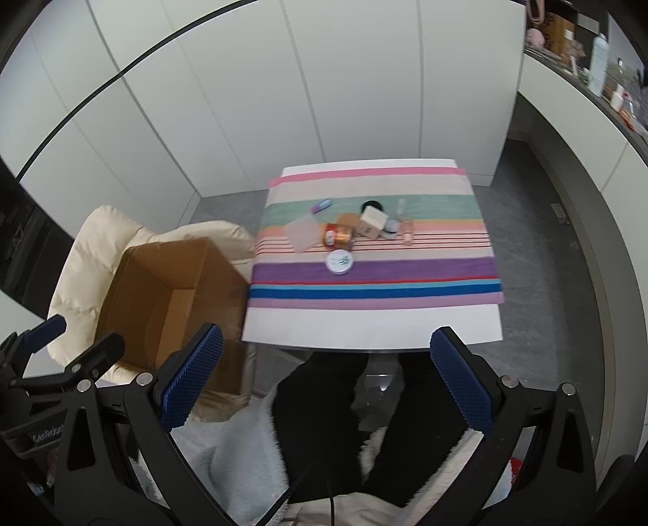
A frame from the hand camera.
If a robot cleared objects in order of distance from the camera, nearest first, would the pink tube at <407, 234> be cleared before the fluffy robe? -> No.
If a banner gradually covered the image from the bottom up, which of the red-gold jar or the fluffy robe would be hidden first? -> The fluffy robe.
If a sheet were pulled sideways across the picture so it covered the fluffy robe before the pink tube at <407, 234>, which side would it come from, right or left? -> Left.
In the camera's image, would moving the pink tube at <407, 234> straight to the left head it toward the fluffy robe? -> Yes.
